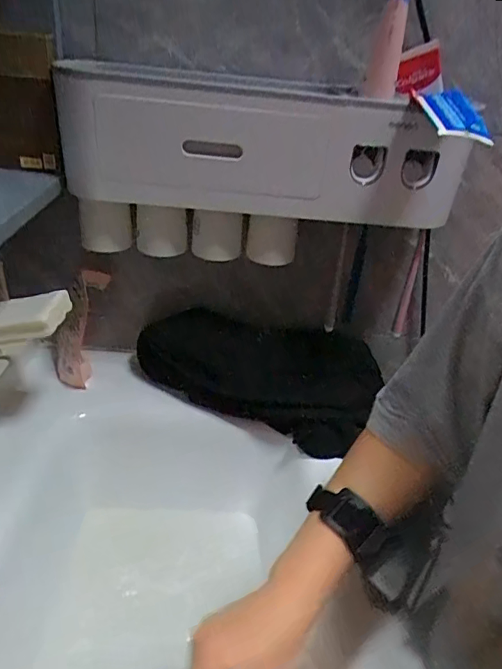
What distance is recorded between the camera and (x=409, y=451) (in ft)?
1.342

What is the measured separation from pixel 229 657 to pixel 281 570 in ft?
0.249

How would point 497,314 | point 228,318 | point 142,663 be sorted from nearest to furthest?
point 497,314, point 142,663, point 228,318

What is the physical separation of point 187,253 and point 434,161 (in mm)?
313

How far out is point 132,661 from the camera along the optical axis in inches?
20.30

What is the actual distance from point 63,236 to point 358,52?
1.333 feet

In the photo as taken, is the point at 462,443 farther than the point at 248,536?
No

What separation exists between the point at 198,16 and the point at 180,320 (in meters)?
0.385

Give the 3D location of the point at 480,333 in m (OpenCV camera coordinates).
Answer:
(0.167, -0.001, 0.357)

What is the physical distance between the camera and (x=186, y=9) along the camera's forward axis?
45.1 cm

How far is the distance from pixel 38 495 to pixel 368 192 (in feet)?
1.771

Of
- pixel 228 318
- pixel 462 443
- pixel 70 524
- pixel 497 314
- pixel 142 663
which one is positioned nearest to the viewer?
pixel 497 314

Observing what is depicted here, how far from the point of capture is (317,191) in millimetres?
559

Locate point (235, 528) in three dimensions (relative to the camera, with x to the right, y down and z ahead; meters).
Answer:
(-0.021, 0.255, 0.642)

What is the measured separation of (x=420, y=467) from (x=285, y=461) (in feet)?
0.926

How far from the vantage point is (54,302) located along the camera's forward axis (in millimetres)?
552

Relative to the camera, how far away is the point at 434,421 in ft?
1.324

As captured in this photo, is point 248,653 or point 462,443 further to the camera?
point 462,443

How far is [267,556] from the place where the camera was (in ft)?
2.023

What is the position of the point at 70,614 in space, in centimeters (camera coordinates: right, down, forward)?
(-19.9, 30.9, 53.9)

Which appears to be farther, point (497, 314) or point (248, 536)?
point (248, 536)

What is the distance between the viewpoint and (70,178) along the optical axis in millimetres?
584

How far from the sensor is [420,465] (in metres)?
0.403
